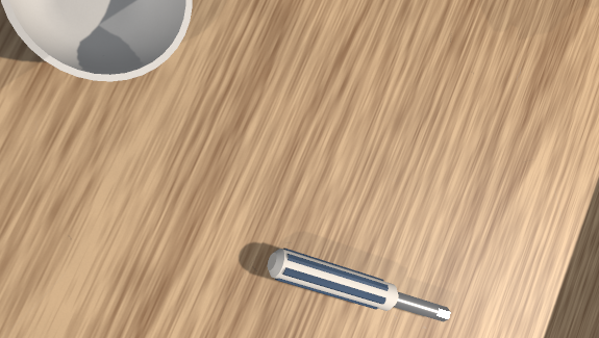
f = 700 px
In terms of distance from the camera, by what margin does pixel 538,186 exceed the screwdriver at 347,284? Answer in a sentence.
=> Pixel 538,186 is 8.1 centimetres farther back.
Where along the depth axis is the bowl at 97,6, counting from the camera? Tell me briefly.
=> Looks like 33.2 centimetres.
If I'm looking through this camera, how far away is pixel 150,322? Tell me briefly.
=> Maybe 34.5 centimetres.
